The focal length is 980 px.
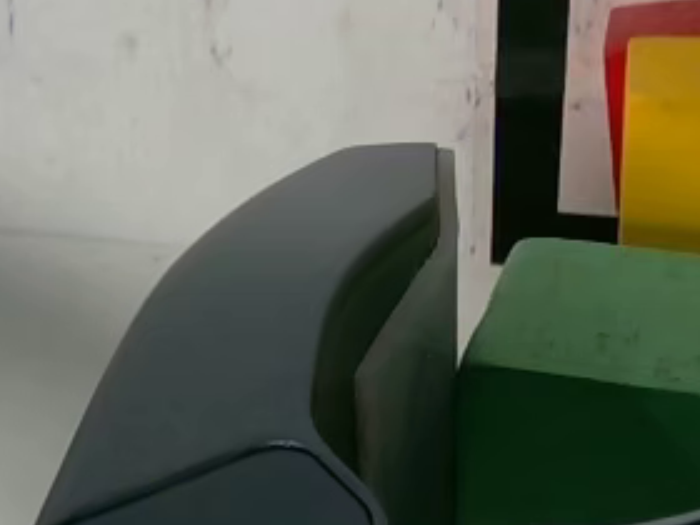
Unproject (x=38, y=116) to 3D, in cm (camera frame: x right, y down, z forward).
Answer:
(-9.1, -4.3, 29.6)

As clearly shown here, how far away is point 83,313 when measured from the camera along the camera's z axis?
32.7cm

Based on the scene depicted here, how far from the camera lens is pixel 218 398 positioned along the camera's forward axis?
3.22 inches

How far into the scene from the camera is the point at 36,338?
0.337 m

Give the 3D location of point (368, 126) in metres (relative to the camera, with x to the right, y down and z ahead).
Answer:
(0.006, -0.037, 0.269)

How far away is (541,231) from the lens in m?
0.269

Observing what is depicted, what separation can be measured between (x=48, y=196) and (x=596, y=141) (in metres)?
0.167

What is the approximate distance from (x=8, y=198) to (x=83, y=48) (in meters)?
0.060

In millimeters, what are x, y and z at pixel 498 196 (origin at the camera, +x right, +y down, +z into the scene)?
(41, -18, 267)

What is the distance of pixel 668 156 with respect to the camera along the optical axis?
0.523 ft

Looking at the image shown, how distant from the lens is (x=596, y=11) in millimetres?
238

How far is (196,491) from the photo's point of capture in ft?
0.244

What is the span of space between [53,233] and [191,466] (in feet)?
0.829

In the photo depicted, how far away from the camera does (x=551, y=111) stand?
0.828 ft

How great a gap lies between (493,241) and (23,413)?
18.6cm

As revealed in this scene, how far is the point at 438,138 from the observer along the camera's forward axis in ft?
0.868
